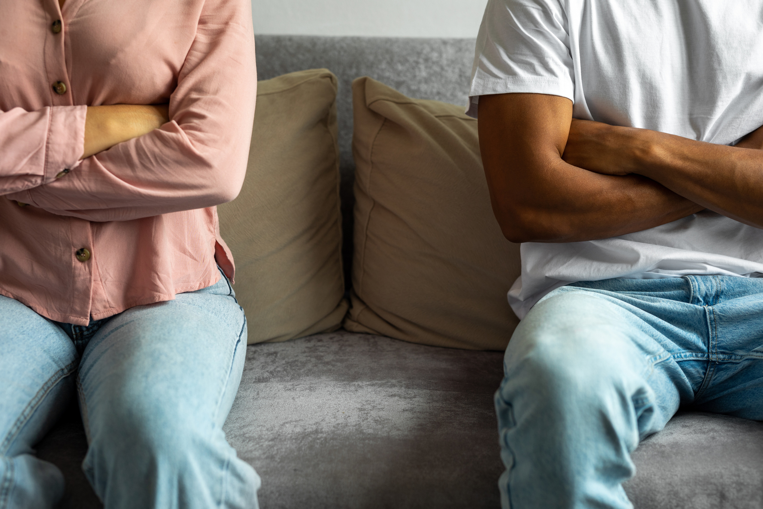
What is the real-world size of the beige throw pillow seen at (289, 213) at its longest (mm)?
478 mm

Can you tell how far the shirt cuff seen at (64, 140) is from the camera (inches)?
35.9 in

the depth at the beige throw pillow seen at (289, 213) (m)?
1.278 m

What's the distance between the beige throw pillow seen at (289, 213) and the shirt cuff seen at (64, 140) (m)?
0.443 m

